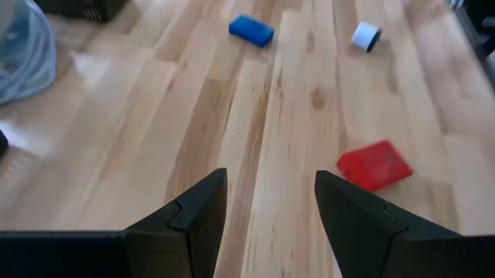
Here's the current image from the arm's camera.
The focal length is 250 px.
<question>how long is the blue block near <246, 28></question>
<answer>about 6.6 cm</answer>
<question>How far is the blue block near <246, 28> to the red block near <373, 167>?</question>
<answer>about 26.4 cm</answer>
